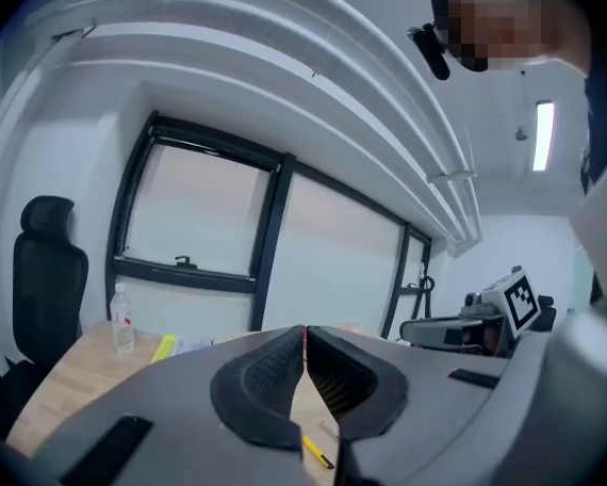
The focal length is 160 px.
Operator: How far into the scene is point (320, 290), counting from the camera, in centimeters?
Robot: 128.6cm
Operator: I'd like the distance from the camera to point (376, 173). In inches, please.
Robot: 45.2in
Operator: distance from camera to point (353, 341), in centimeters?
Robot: 8.4cm
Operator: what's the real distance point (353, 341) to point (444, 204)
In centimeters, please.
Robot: 229.3cm
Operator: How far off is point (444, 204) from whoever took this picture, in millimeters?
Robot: 1552mm
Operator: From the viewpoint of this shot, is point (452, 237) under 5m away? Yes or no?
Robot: yes
